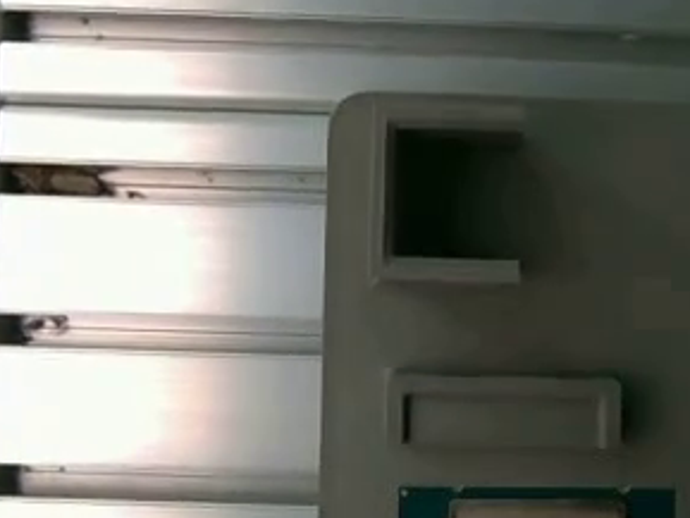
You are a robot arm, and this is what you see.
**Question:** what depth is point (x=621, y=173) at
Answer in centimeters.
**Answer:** roughly 23.5 centimeters

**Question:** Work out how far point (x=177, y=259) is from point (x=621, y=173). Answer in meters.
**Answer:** roughly 0.118 meters

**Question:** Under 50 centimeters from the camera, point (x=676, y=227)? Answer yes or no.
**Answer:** yes

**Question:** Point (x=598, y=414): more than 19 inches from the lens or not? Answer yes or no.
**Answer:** no

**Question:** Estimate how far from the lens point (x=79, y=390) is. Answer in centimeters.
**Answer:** roughly 25.9 centimeters

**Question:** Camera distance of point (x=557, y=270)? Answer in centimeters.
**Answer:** roughly 23.7 centimeters

